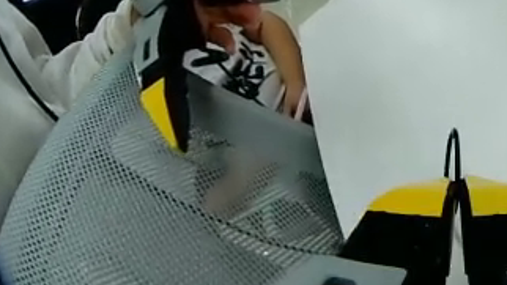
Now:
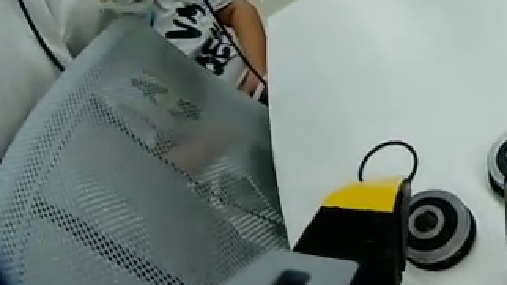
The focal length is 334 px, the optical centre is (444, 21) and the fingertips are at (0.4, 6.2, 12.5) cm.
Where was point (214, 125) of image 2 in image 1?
[251, 158]
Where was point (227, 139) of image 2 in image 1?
[267, 172]
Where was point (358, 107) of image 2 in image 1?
[406, 107]
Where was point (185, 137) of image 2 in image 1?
[215, 178]
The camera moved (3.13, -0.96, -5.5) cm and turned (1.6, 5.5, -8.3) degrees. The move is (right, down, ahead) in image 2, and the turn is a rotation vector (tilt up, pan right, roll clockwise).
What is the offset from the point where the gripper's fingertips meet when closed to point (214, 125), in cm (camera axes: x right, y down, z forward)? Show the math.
Same point in image 1: (251, 158)
Lens distortion: too large to triangulate
Estimated depth ≈ 24.3 cm
Right of the camera ≈ -21.1 cm
Down from the camera ≈ 9.5 cm
From the fingertips = (right, down, depth) - fingertips = (-21.1, 9.5, 24.3) - (0.4, 6.2, 12.5) = (-21.5, 3.3, 11.8) cm
If I closed now, would that point be between the fingertips? no
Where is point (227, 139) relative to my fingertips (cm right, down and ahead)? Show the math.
Same point in image 1: (267, 172)
Lens distortion: too large to triangulate
Estimated depth ≈ 24.2 cm
Right of the camera ≈ -19.6 cm
Down from the camera ≈ 10.6 cm
From the fingertips = (right, down, depth) - fingertips = (-19.6, 10.6, 24.2) - (0.4, 6.2, 12.5) = (-20.0, 4.4, 11.7) cm
If I closed now, would that point be between the fingertips? no
